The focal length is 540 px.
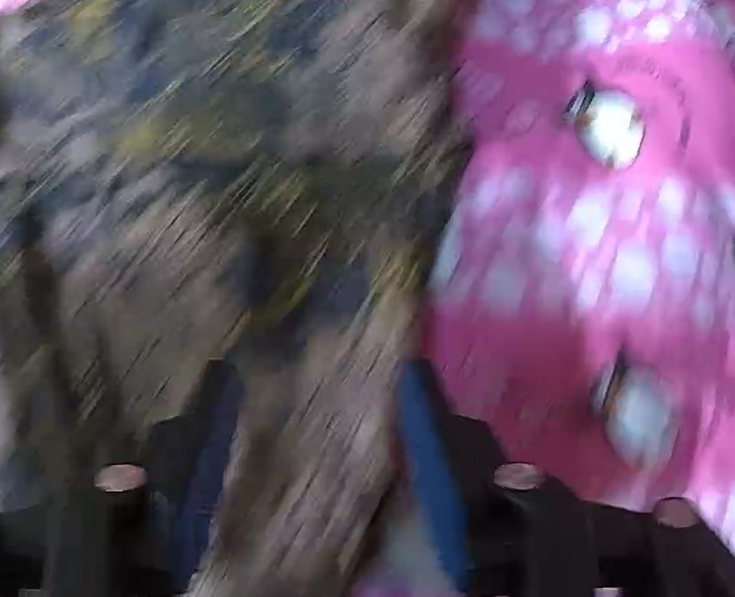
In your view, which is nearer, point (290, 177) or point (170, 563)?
point (170, 563)

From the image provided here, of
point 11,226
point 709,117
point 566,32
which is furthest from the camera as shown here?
point 11,226

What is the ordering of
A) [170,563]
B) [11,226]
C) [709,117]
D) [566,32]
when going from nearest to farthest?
1. [170,563]
2. [709,117]
3. [566,32]
4. [11,226]

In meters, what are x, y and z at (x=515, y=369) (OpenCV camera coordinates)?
(0.063, 0.031, 0.225)

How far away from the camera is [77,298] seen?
0.29 m

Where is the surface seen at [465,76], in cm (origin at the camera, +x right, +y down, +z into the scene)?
(4.8, -10.5, 24.1)

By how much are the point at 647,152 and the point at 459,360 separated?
0.13 m

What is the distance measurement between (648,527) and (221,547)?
19.7cm

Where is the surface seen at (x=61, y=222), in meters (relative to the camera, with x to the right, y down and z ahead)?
(-0.202, -0.046, 0.315)

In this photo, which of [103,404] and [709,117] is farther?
[103,404]

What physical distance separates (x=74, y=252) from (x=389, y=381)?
0.22 m

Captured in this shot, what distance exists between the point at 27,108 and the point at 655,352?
0.44 metres

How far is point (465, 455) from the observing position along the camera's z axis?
0.290 ft

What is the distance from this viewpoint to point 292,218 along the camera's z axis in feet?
0.83

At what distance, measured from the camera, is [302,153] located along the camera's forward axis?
0.836 ft

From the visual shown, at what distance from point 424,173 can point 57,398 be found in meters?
0.23

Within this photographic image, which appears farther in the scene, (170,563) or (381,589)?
(381,589)

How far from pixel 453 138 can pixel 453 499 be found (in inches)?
7.27

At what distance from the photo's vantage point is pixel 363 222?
0.790 feet

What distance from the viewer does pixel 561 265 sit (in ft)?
0.77

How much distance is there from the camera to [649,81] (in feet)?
0.71

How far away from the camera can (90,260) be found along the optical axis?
0.969ft

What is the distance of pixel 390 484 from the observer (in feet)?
0.70
